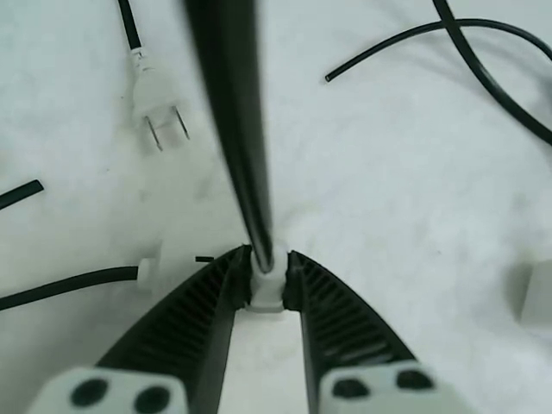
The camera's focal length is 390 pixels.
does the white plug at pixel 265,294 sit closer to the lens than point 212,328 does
No
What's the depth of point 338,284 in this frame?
Approximately 11.5 cm
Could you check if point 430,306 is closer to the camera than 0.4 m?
Yes
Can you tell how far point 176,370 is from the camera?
Approximately 8.1 cm
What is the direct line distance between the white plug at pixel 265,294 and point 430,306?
Approximately 7.6 cm
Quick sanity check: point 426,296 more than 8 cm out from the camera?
Yes
